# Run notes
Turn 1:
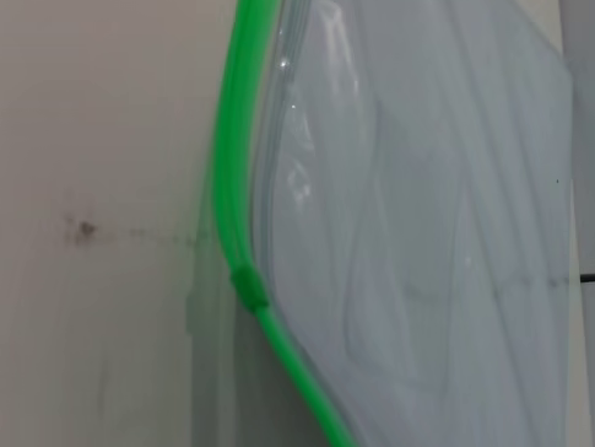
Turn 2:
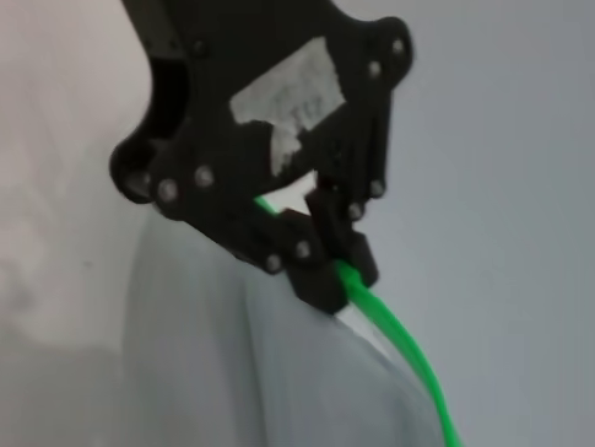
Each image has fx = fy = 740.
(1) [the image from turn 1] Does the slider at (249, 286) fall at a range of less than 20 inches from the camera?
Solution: Yep.
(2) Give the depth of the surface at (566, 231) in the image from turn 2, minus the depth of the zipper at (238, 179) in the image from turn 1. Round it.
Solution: 8 inches.
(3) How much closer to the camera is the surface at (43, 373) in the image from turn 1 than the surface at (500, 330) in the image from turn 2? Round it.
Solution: 11 inches.
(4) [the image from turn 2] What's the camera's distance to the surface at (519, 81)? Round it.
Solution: 18 inches.
